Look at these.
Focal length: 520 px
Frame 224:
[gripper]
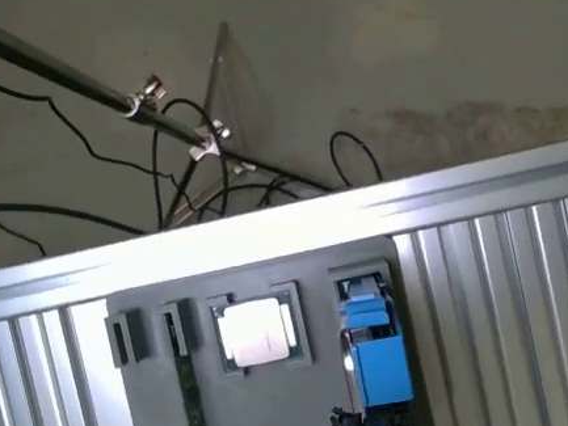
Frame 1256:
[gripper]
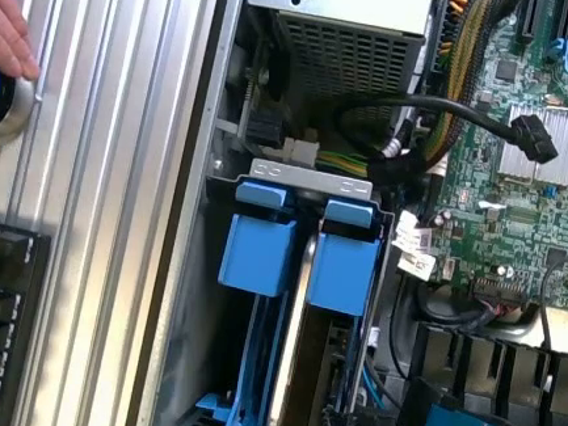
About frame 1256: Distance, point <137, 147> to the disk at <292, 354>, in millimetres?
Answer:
It's about 229mm.
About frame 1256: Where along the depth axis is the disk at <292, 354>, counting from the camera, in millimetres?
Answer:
Estimated at 189mm.
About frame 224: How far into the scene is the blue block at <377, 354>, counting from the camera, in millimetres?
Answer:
It's about 197mm away.
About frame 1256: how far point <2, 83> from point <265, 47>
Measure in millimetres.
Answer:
About 232mm.
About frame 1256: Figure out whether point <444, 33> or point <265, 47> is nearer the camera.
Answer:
I'd say point <265, 47>.
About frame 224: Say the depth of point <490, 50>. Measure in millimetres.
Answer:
The camera is 1168mm from point <490, 50>.
